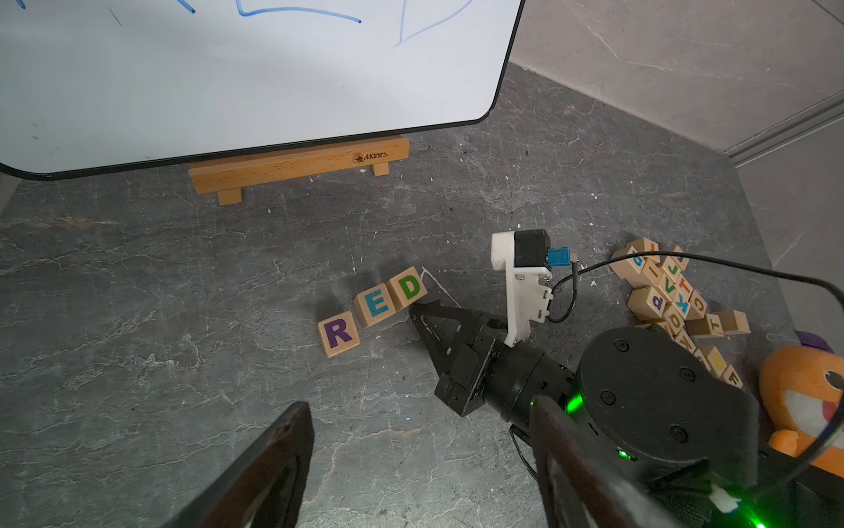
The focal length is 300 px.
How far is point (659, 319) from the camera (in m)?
0.404
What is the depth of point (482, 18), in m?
0.277
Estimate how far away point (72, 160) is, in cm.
20.2
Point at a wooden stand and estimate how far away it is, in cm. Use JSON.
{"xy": [221, 177], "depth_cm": 23.6}
